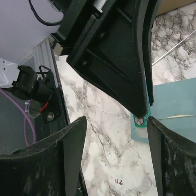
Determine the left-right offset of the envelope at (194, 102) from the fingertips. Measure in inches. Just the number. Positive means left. -6.5
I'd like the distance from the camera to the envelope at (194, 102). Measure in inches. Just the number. 13.6
